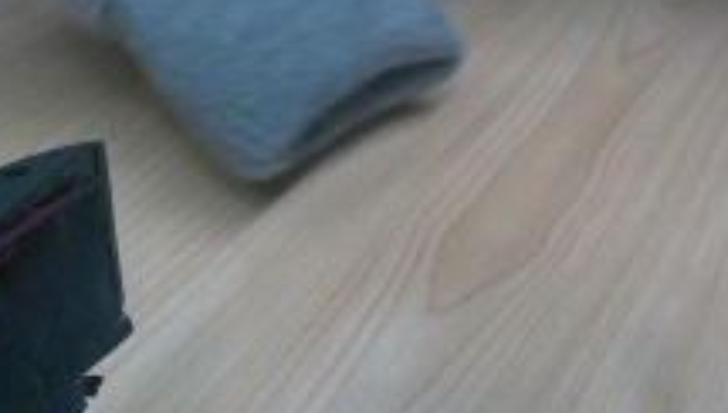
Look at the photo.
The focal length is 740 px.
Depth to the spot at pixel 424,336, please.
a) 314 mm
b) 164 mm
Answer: b)
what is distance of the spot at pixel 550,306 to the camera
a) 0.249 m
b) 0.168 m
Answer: b)
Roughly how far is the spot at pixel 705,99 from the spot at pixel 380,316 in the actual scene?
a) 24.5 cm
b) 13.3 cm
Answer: b)
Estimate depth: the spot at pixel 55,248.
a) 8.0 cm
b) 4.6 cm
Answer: a)
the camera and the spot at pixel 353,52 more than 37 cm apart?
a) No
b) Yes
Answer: a)
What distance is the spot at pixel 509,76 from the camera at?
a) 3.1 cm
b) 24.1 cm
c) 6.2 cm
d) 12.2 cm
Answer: b)
